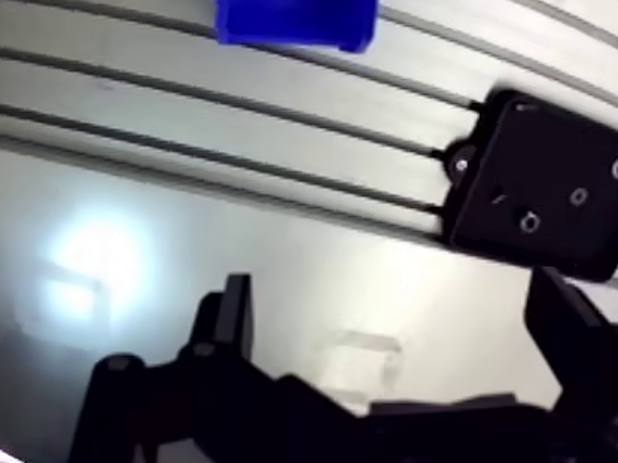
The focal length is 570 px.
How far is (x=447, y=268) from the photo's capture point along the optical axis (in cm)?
51.7

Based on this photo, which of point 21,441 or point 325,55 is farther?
point 21,441

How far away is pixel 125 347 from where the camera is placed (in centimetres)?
54.2

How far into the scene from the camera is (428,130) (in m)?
0.463

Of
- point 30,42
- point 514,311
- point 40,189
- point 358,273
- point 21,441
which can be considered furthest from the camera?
point 21,441

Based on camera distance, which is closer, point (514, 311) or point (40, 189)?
point (40, 189)

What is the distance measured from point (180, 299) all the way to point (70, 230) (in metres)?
0.120

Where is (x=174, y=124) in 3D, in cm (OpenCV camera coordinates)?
(-10.8, -8.6, 44.6)

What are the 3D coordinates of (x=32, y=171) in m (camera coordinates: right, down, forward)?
(-0.235, -0.050, 0.443)

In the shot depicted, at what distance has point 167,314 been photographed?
20.67 inches

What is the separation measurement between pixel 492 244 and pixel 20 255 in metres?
0.438

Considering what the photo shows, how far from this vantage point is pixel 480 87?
17.56 inches

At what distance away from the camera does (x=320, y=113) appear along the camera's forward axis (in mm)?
450

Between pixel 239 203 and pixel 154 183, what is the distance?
72 mm

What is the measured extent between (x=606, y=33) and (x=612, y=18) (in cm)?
1.5

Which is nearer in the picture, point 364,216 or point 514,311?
point 364,216

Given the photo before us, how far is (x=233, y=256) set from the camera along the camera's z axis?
0.497 m

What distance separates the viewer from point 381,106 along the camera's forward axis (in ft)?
1.477

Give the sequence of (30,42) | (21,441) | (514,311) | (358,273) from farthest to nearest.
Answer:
(21,441)
(514,311)
(358,273)
(30,42)

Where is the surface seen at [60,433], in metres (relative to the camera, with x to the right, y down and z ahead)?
(-0.297, 0.246, 0.610)

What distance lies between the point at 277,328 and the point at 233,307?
40.3 cm

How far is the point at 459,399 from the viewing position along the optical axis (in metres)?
0.607

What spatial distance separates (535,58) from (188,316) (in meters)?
0.387
